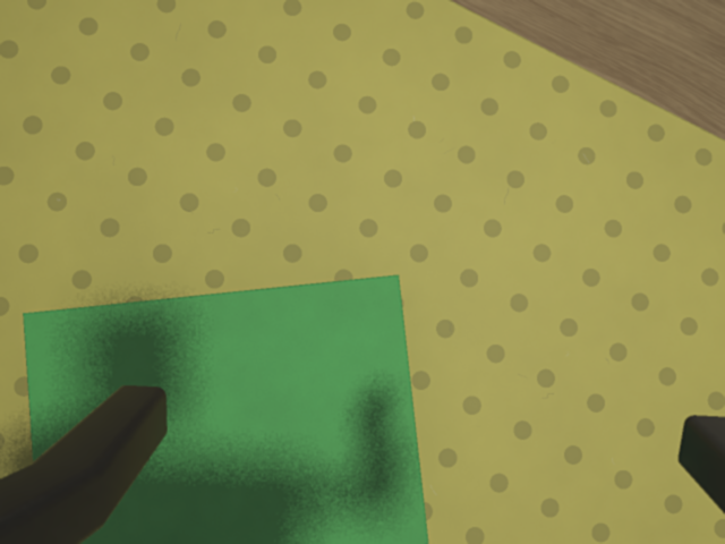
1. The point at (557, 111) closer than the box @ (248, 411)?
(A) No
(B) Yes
A
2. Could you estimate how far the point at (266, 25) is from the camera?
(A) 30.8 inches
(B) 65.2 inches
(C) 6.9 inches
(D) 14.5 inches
D
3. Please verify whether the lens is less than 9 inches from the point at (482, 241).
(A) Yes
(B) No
B
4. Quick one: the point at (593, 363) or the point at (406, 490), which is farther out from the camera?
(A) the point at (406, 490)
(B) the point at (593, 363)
B
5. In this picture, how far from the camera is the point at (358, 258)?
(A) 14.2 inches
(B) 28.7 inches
A
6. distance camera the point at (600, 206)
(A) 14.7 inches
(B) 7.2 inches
A
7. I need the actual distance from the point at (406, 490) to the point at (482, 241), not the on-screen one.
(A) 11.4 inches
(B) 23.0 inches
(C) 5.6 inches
C
